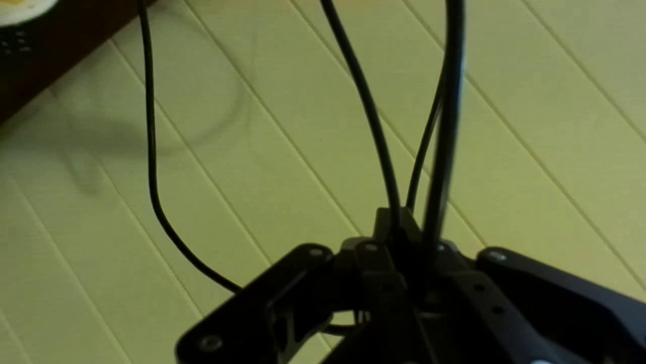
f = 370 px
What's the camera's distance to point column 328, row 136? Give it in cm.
Somewhere near 34.9 centimetres.

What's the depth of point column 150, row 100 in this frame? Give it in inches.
I'd estimate 14.0 inches.

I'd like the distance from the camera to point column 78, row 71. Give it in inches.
14.1 inches, roughly.

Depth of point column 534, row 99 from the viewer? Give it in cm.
About 34.9 centimetres.

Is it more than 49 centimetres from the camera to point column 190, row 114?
no

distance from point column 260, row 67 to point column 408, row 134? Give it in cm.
The distance is about 15.3 centimetres.

